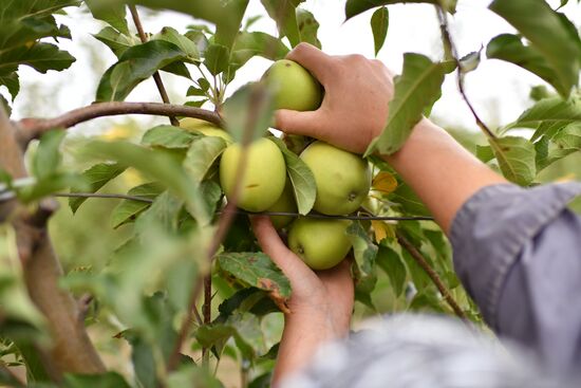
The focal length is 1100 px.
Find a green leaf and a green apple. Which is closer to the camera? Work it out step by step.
Green leaf: at (154, 171), depth ≈ 75.2 cm
Green apple: at (337, 178), depth ≈ 101.7 cm
Comparison: 75.2 < 101.7
Closer: green leaf
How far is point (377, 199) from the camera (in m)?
1.129
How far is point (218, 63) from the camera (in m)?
1.044
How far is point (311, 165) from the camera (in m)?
1.032
